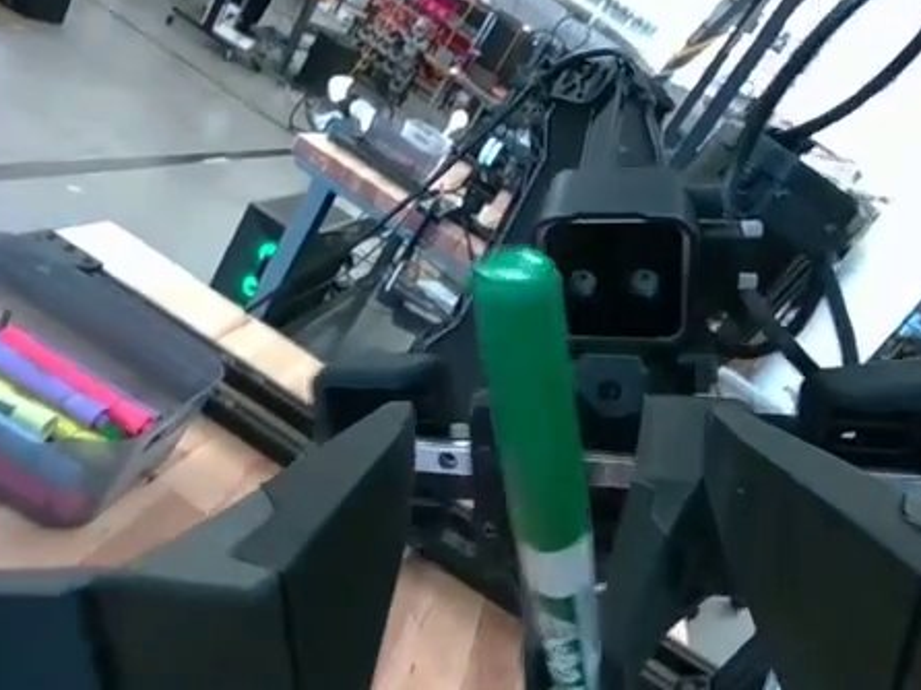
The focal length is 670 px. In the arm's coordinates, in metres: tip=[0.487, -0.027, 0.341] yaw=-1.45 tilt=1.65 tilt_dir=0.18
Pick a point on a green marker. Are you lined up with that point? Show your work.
Green marker: pixel (517, 277)
Going straight down, the gripper lands at: (541, 483)
Offset right in the image ≈ -0.023 m
Offset up in the image ≈ -0.006 m, after correcting for the viewing angle (in raw pixels, the point is above the landing spot)
Image right, in the arm's axes = (cos(yaw), sin(yaw)) = (cos(-1.45), sin(-1.45)) = (0.121, -0.993)
Image up, in the arm's axes = (-sin(yaw), cos(yaw)) = (0.993, 0.121)
Move = offset right × image right + offset up × image up = -0.023 × (0.121, -0.993) + (-0.006) × (0.993, 0.121) = (-0.009, 0.022) m
Target = tip + move = (0.487, -0.027) + (-0.009, 0.022) = (0.478, -0.005) m
Distance to move = √((-0.009)² + 0.022²) = 0.024 m
Lined up (within 0.02 m)? 0.024 ≥ 0.02, so no
